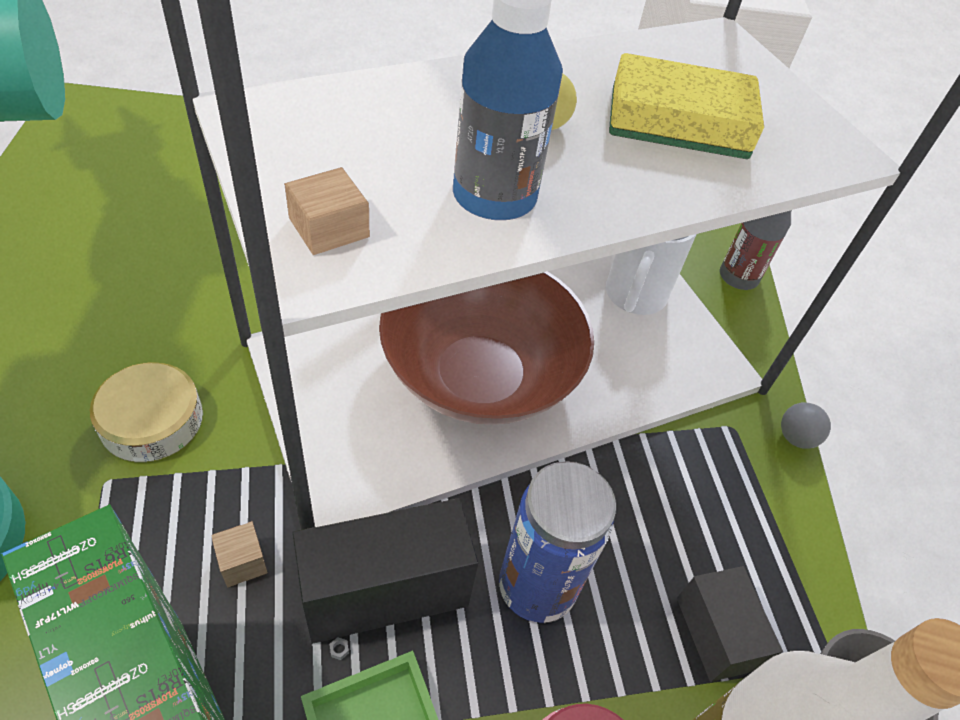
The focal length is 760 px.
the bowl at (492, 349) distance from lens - 739 millimeters
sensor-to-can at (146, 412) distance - 636 millimeters
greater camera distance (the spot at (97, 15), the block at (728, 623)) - the spot at (97, 15)
